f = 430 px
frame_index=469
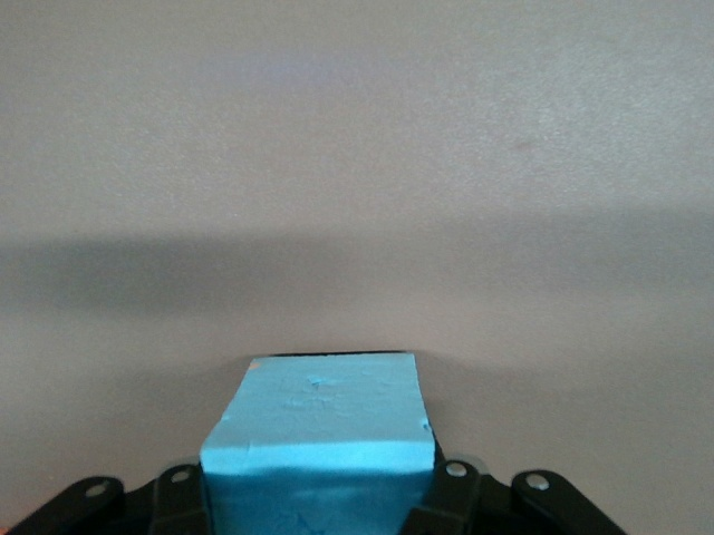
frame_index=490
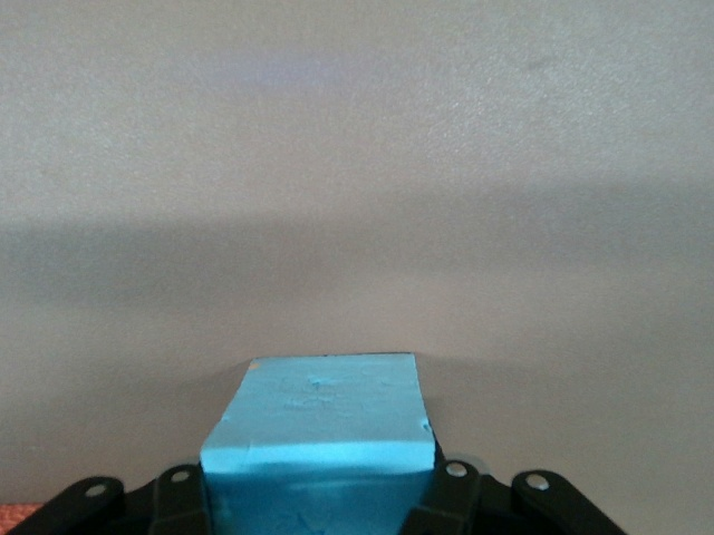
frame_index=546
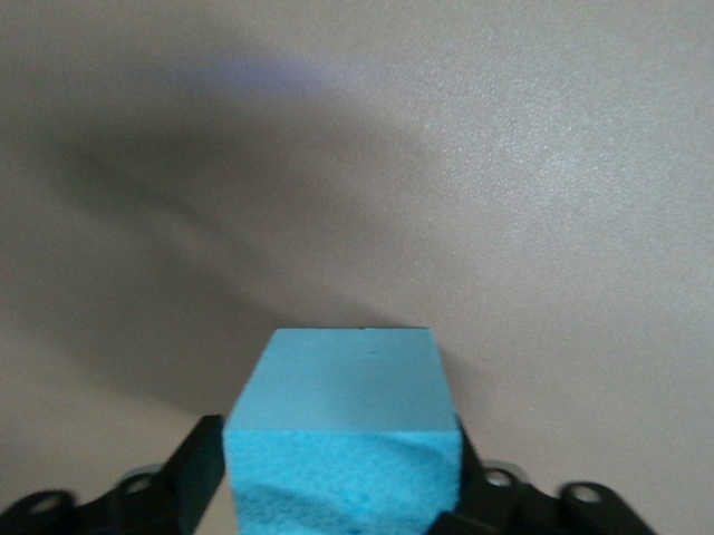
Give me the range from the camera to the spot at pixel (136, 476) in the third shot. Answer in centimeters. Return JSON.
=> {"estimate_cm": 10.9}
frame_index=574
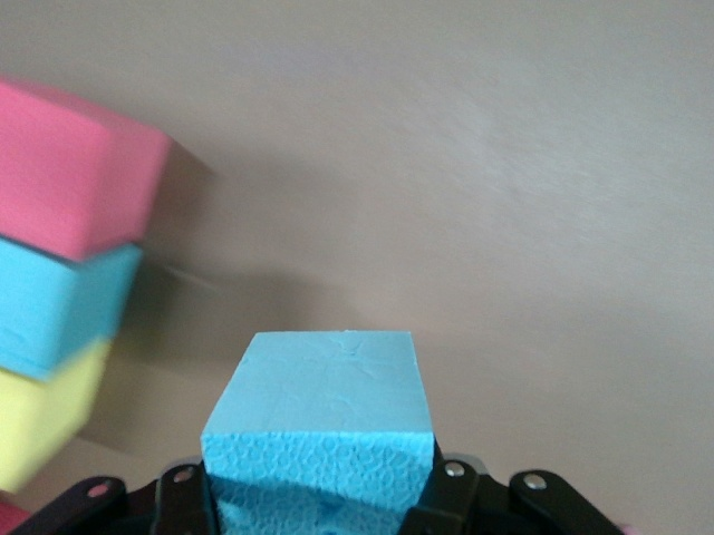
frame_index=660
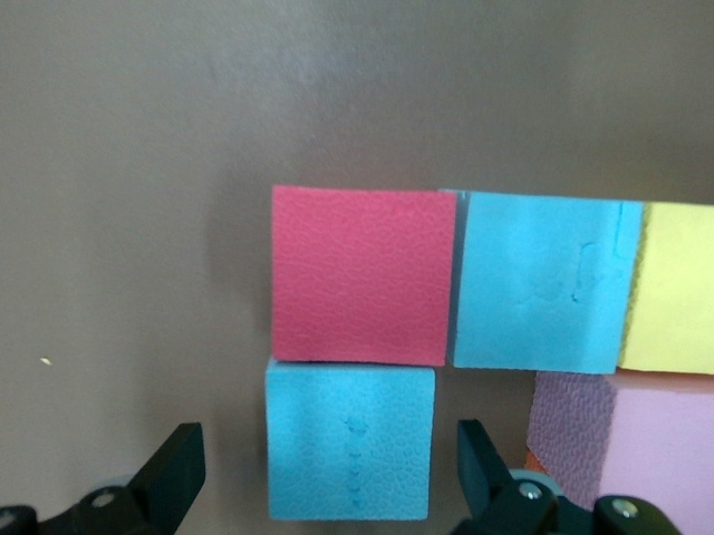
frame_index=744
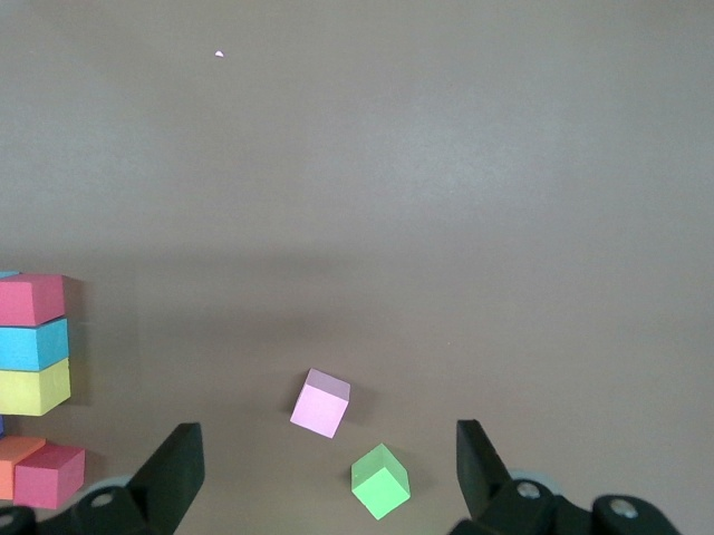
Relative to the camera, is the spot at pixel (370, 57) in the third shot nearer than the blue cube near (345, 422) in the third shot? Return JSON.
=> {"estimate": false}
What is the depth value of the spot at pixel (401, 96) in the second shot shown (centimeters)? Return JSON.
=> {"estimate_cm": 14.6}
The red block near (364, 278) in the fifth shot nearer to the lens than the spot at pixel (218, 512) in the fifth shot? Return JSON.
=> {"estimate": true}
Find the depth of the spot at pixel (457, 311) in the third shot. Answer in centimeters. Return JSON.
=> {"estimate_cm": 15.7}
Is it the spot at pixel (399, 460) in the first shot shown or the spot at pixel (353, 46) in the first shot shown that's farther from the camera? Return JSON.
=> {"estimate": "spot at pixel (353, 46) in the first shot shown"}
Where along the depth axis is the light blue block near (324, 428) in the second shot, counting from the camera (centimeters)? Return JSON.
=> {"estimate_cm": 11.1}
